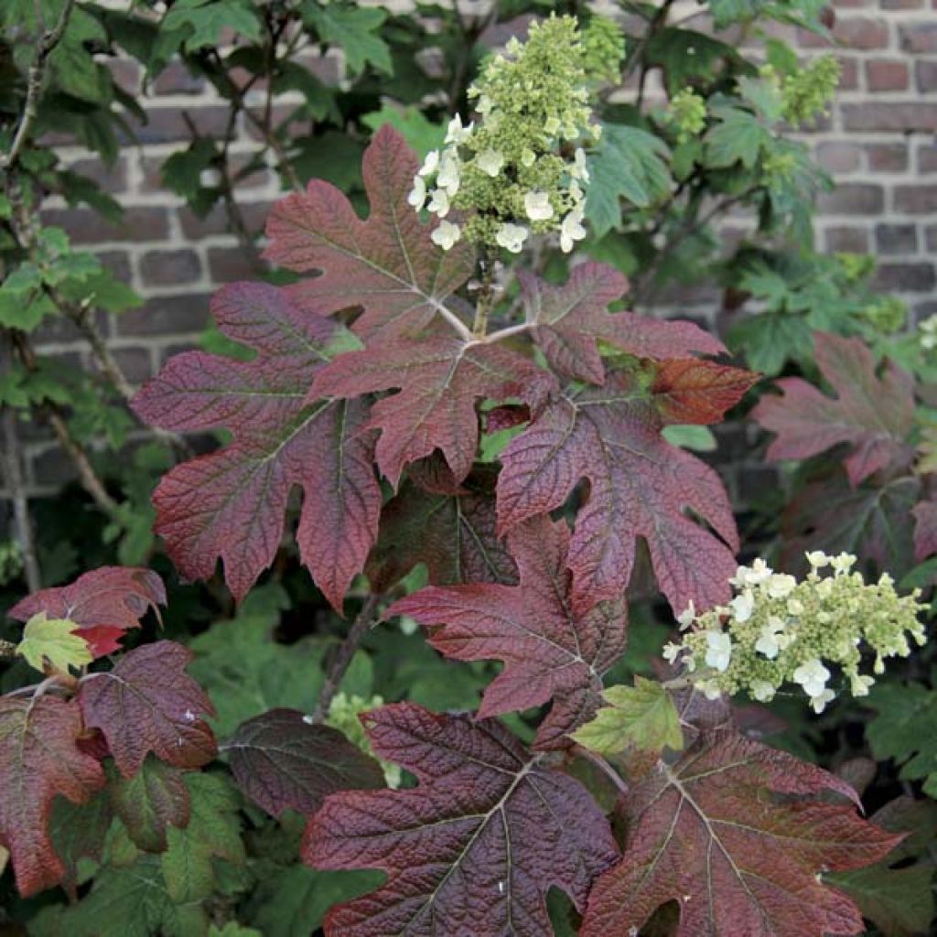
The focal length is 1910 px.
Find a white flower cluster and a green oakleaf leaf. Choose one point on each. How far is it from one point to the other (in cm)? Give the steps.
White flower cluster: at (796, 630), depth ≈ 132.0 cm
Green oakleaf leaf: at (633, 720), depth ≈ 134.2 cm
Gap across the image ≈ 12.8 cm
Depth gap = 134.2 − 132.0 = 2.2 cm
Distance = √(gap across the image² + depth gap²) = √(12.8² + 2.2²) = 13.0 cm
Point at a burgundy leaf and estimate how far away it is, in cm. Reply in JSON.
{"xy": [266, 449], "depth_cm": 144.6}
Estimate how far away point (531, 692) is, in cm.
137.4
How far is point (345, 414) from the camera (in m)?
1.459
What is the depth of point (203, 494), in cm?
143.3
